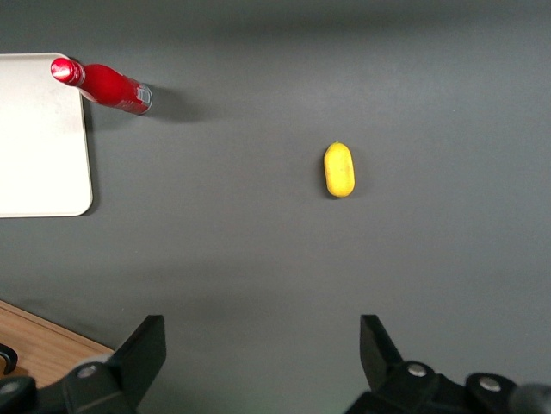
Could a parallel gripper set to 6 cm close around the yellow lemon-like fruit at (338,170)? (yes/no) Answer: yes
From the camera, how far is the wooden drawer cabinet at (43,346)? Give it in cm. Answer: 57.5
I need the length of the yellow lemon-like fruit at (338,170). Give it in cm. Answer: 8.7
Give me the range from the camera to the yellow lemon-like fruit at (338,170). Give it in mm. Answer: 518
